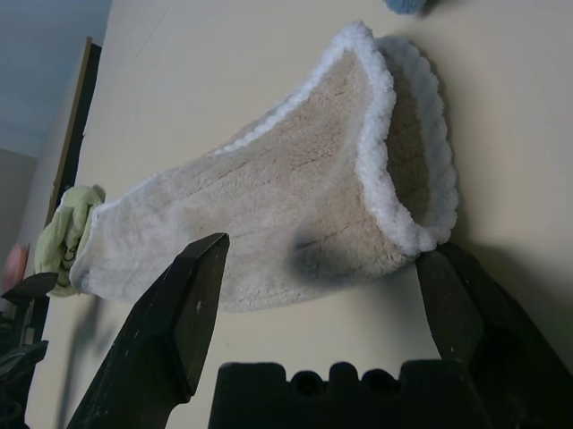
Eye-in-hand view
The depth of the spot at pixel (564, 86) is 10.5 centimeters.
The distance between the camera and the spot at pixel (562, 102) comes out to 10.4 centimeters.
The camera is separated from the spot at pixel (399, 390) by 6.1 centimeters.
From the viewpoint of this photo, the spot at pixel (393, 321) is 13.3 centimeters away.
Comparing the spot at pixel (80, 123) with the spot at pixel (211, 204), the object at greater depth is the spot at pixel (80, 123).
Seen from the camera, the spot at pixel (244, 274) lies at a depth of 18.5 centimeters.
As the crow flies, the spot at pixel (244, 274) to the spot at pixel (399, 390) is 13.1 centimeters.
